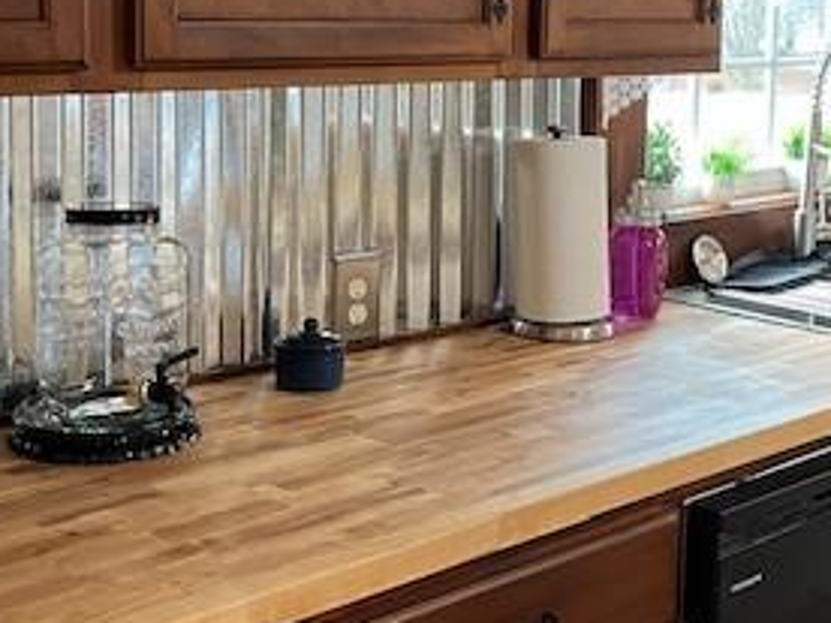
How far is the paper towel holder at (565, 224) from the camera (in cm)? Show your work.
Endpoints: (554, 133), (561, 341)
Real size ≈ 32.4 cm
Size in pixels = √((561 - 554)² + (341 - 133)²) = 208 px
Focal length ≈ 1460 px
Depth = focal length × real size / size in pixels = 1460 × 32.4 / 208 = 227.4 cm
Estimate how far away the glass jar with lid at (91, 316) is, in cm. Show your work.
Endpoints: (99, 202), (99, 463)
Real size ≈ 32.5 cm
Size in pixels = 463 - 202 = 261 px
Depth = focal length × real size / size in pixels = 1460 × 32.5 / 261 = 181.8 cm
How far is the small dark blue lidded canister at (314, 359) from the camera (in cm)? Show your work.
Endpoints: (309, 316), (309, 393)
Real size ≈ 10.2 cm
Size in pixels = 393 - 316 = 77 px
Depth = focal length × real size / size in pixels = 1460 × 10.2 / 77 = 193.4 cm
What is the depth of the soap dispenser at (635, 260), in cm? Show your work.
Endpoints: (639, 179), (639, 322)
Real size ≈ 23.7 cm
Size in pixels = 322 - 179 = 143 px
Depth = focal length × real size / size in pixels = 1460 × 23.7 / 143 = 242.0 cm
